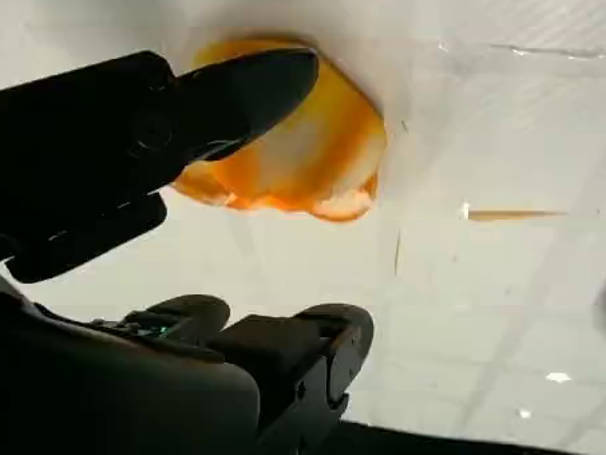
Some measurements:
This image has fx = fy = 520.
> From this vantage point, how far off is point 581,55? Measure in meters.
Close to 0.208 m.
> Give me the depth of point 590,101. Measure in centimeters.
I'd say 21.9 cm.
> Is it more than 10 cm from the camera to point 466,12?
Yes
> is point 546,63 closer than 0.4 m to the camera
Yes
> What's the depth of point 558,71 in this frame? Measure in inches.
8.4 in from the camera.
